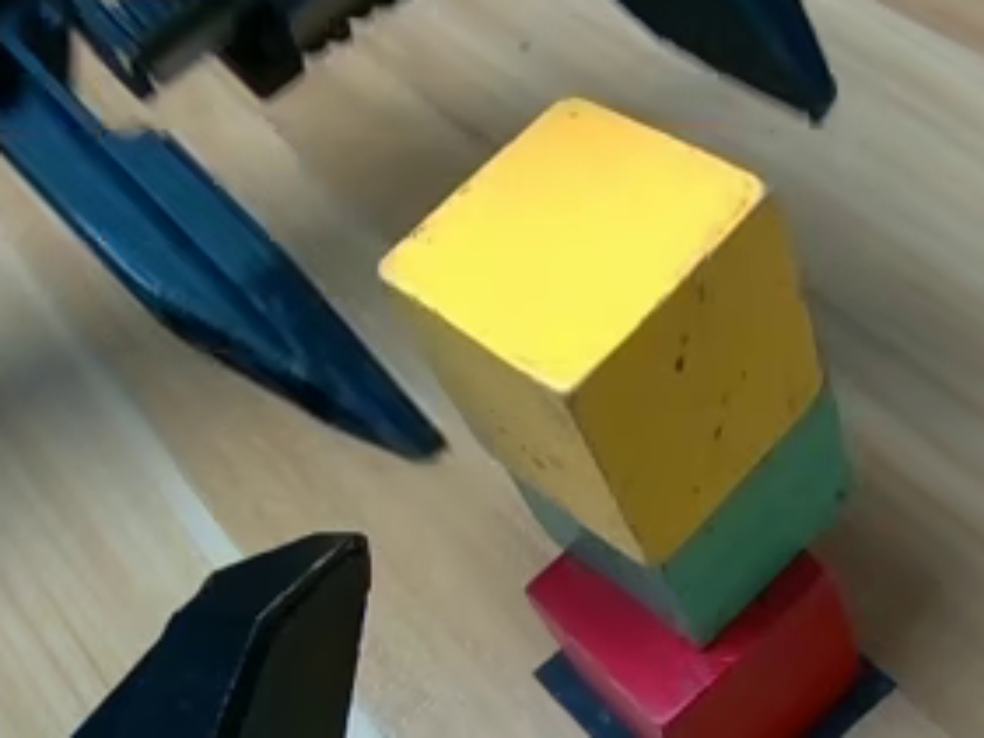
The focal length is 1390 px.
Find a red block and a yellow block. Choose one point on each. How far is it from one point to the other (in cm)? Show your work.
Red block: at (719, 711), depth ≈ 23.2 cm
Yellow block: at (604, 292), depth ≈ 17.6 cm
Gap across the image ≈ 6.4 cm
Depth gap = 23.2 - 17.6 = 5.6 cm
Total distance = √(gap across the image² + depth gap²) = √(6.4² + 5.6²) = 8.5 cm
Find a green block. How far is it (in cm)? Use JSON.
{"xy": [789, 494], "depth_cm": 22.0}
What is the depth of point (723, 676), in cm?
22.7
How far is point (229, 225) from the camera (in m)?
0.186
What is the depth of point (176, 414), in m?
0.346
